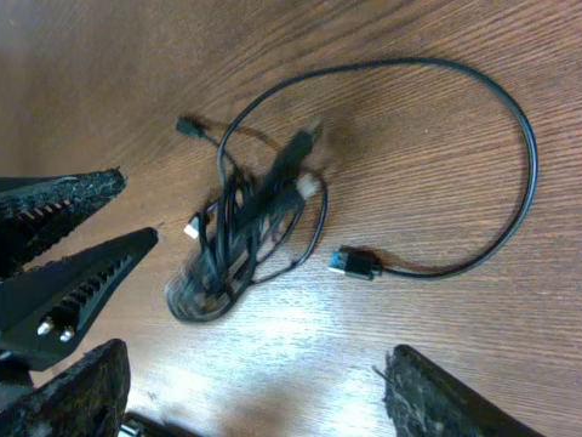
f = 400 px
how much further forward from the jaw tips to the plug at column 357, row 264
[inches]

5.4in

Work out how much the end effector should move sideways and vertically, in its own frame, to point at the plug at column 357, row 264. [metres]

Right: 0.057m, down: 0.055m

